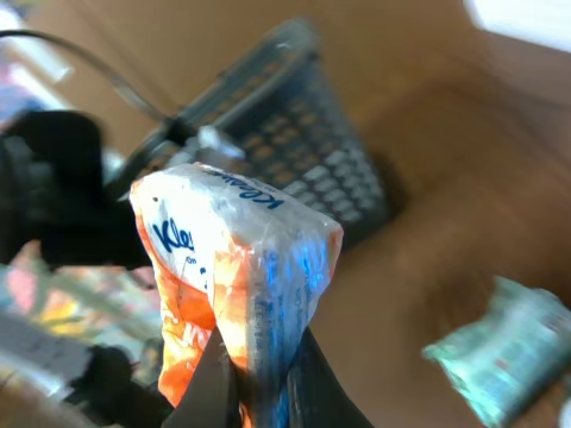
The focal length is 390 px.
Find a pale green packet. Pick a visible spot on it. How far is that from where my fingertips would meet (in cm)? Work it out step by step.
Where the fingertips would meet: at (249, 353), depth ≈ 9.5 cm
Pale green packet: at (506, 354), depth ≈ 31.6 cm
Forward = object depth − fingertip depth = 31.6 − 9.5 = 22.1 cm
Right of the fingertips ≈ 21.2 cm
Down from the fingertips ≈ 8.3 cm
Straight-line distance = √(forward² + right² + down²) = √(22.1² + 21.2² + 8.3²) = 31.7 cm
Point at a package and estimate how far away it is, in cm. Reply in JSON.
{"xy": [244, 247], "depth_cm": 7.2}
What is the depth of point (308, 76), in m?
0.438
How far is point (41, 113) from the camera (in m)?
0.275
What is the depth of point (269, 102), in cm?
43.4
